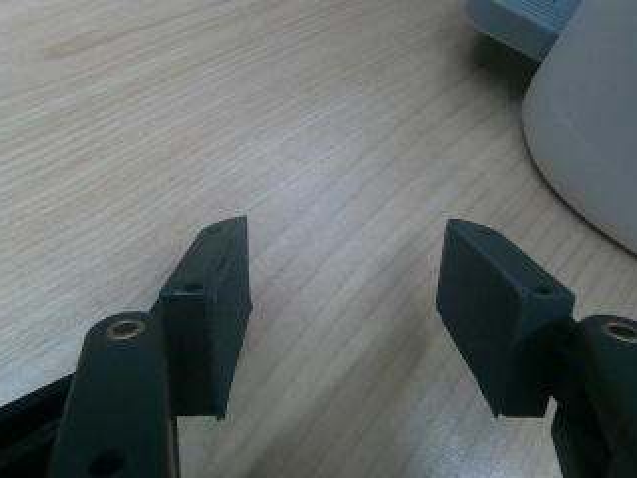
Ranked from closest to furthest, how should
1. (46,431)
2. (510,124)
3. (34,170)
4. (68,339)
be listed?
(46,431), (68,339), (34,170), (510,124)

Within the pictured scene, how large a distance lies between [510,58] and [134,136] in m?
0.15

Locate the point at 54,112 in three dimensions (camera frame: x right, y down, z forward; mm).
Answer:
(-84, -40, 134)

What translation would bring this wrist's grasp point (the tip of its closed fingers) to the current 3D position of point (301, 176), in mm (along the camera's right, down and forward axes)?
(-12, -27, 22)

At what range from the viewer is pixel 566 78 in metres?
0.13

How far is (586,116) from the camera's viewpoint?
12.3cm

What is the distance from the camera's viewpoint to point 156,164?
131 mm

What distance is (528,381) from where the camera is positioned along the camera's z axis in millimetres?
76

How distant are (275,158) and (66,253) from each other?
0.07m

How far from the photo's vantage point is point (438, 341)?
0.382 feet

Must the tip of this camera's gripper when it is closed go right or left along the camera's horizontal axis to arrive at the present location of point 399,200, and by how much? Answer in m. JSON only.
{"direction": "right", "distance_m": 0.019}

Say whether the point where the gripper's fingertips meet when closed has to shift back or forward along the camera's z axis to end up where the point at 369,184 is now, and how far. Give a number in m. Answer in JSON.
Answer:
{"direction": "forward", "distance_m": 0.025}

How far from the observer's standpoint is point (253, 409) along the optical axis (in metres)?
0.10

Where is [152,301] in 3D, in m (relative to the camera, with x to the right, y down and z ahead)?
(-0.043, 0.016, 0.110)

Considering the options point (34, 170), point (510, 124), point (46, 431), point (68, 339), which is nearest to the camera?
point (46, 431)

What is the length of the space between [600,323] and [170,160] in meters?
0.12

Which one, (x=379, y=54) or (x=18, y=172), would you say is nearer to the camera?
(x=18, y=172)

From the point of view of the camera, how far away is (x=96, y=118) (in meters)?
0.14

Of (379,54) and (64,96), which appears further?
(379,54)

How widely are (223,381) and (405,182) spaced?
8.9 centimetres

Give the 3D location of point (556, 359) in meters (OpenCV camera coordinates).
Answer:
(0.040, 0.020, 0.073)

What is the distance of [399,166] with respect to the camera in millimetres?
144

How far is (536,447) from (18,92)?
18.2cm

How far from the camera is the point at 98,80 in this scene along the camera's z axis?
0.14 meters

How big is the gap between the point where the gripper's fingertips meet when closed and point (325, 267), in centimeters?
1.0

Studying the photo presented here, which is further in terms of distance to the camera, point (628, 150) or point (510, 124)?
point (510, 124)

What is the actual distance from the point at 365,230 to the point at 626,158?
73 millimetres
